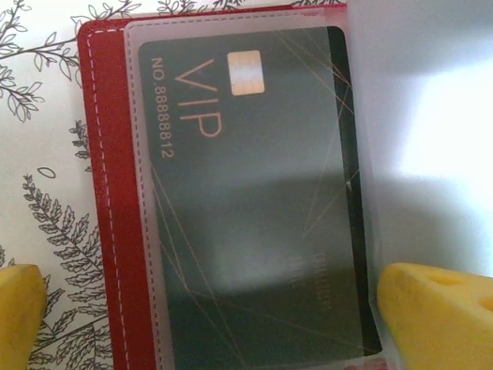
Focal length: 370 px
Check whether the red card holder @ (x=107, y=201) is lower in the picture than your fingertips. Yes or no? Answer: No.
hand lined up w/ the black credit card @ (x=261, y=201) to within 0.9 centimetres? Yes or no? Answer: No
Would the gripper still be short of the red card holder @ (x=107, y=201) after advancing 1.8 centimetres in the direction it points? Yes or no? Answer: No
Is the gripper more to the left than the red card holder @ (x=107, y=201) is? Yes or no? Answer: No
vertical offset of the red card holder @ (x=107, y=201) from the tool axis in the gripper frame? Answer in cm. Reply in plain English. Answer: I'd say 1.9 centimetres up.
